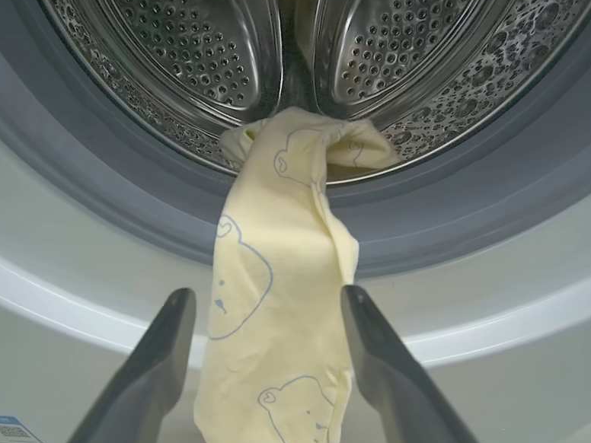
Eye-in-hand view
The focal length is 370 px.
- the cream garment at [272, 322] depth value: 167mm.
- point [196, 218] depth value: 157mm.
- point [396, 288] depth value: 199mm.
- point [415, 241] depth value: 173mm.
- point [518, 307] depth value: 209mm.
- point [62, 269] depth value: 156mm.
